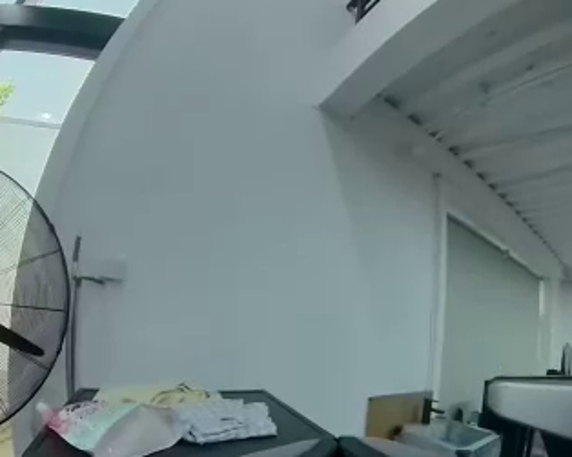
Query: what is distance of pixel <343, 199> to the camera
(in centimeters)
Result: 155.9 centimeters
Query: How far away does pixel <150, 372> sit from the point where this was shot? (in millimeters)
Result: 922 millimeters
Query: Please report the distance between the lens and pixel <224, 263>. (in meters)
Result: 1.171 meters
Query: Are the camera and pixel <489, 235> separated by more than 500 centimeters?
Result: no
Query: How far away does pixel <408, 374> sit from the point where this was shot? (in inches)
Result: 59.3 inches
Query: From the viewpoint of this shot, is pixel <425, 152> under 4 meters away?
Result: yes
